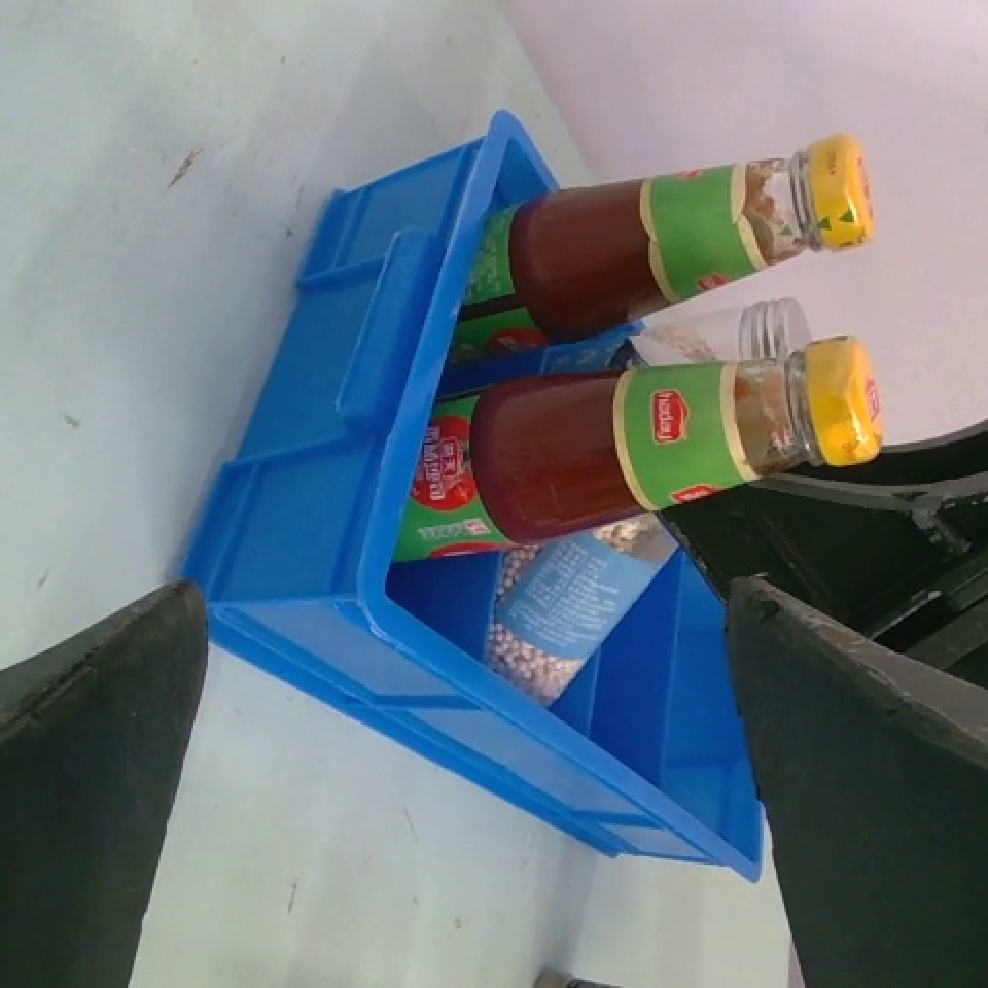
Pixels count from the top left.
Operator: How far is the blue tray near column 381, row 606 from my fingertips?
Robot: About 81 millimetres straight-line.
